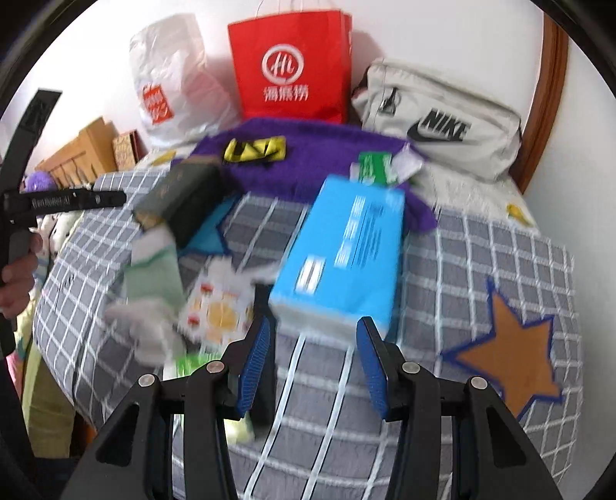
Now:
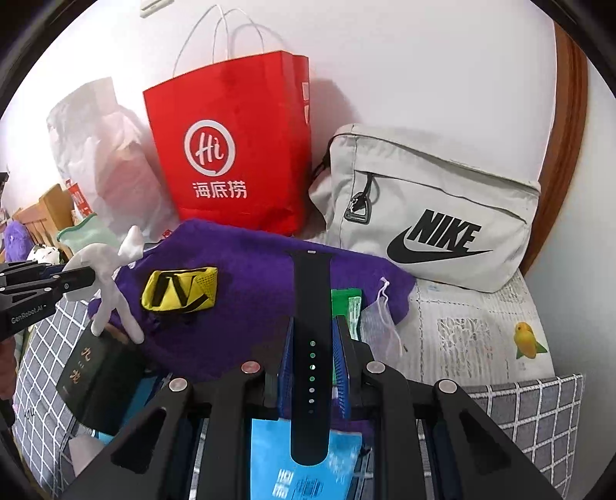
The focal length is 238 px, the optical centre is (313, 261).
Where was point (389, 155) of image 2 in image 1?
[407, 78]
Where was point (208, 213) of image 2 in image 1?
[272, 112]
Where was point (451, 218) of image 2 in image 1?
[449, 117]
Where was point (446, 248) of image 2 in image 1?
[446, 137]
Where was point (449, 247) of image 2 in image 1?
[448, 136]
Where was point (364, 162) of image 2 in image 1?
[390, 81]
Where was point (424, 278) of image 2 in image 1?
[434, 158]
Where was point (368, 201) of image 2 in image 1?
[393, 103]
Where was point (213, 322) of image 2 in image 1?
[284, 167]
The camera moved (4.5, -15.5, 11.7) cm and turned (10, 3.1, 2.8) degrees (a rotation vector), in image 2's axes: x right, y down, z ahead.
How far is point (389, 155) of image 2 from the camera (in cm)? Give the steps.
Match in image 1: (407, 78)
Lens distortion: too large to triangulate
Depth by eye ~ 25.4 cm
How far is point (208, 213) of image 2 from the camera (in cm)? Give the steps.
Match in image 1: (272, 112)
Lens distortion: too large to triangulate
Depth by eye ~ 35.3 cm
